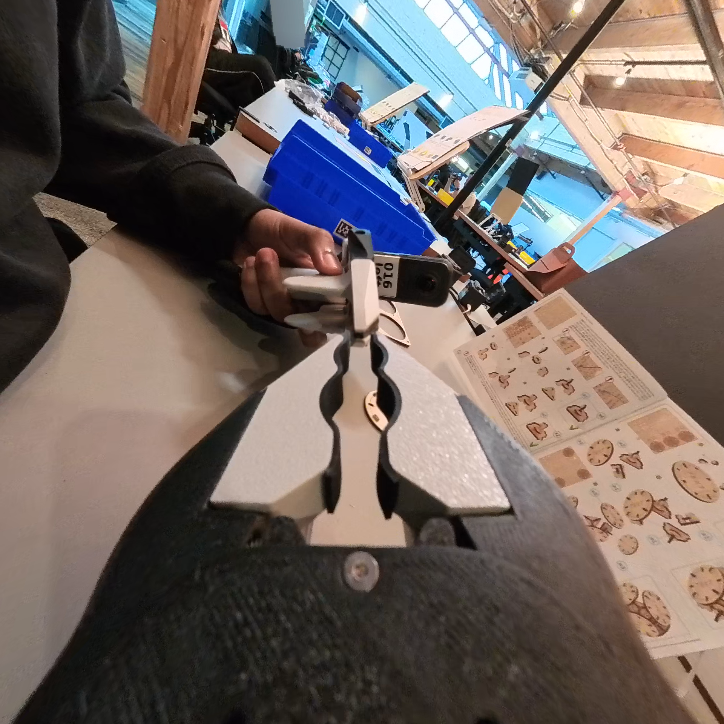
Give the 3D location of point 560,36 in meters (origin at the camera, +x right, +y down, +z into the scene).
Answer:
(2.952, -4.856, 4.525)

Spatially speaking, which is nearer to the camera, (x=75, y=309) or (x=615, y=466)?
(x=75, y=309)

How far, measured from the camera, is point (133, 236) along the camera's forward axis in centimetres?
26.0

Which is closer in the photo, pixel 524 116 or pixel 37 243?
pixel 37 243

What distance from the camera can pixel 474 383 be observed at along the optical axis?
0.44 meters

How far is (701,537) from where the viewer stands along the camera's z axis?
10.42 inches

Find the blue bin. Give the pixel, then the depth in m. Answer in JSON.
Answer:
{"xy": [345, 192], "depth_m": 0.474}

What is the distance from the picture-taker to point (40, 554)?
116 mm

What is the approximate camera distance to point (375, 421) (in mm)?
275

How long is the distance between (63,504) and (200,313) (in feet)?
0.50

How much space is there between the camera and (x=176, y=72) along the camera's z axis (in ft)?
4.56

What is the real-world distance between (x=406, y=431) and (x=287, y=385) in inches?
1.61

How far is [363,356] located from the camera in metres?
0.34

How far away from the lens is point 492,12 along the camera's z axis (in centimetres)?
465.4

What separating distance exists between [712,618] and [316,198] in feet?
2.06

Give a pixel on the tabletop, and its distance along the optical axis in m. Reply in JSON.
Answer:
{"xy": [98, 392], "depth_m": 0.164}

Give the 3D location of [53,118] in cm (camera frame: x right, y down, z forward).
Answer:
(-15.2, -12.0, 15.0)

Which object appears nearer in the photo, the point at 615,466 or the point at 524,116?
the point at 615,466

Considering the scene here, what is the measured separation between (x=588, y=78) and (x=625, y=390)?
743.4cm
